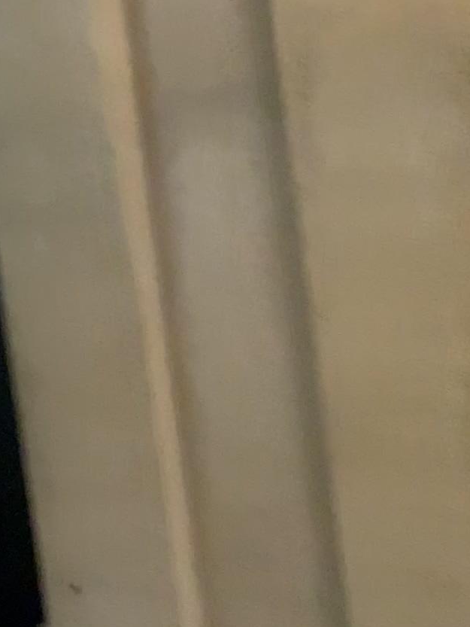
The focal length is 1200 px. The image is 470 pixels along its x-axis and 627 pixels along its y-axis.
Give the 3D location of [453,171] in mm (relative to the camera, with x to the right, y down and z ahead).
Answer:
(494, -322, 2749)

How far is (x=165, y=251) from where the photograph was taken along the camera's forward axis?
3.36 meters

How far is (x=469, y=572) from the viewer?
9.41 feet

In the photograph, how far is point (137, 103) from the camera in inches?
131

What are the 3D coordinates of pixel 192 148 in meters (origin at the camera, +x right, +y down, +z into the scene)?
(-0.11, -0.45, 3.26)

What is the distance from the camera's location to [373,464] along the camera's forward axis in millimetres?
2969

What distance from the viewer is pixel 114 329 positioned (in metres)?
3.39

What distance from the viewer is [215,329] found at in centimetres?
330

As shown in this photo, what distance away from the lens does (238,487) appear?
3.32 m

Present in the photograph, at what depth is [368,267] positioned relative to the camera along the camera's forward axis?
2.92 m

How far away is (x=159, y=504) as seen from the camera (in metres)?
3.39
